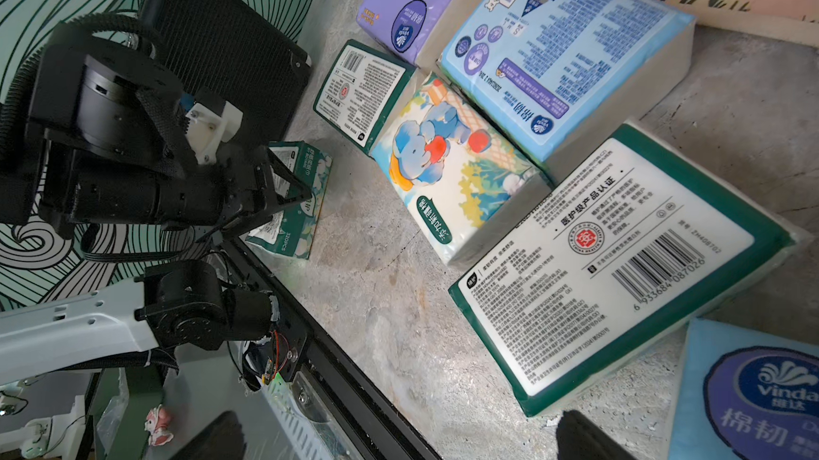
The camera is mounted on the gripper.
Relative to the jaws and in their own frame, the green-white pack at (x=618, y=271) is twelve centimetres to the right, zero centimetres up and eight centimetres forward.
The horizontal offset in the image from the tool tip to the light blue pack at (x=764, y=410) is fifteen centimetres to the right.
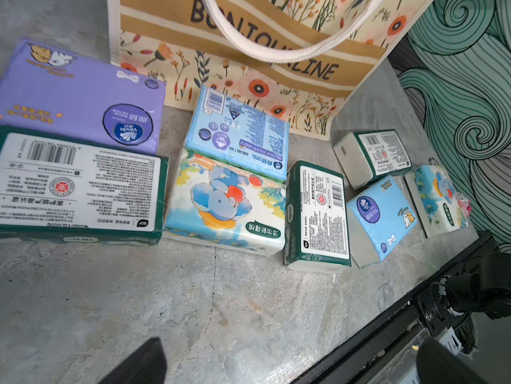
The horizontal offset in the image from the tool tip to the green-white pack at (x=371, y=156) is fourteen centimetres to the right.
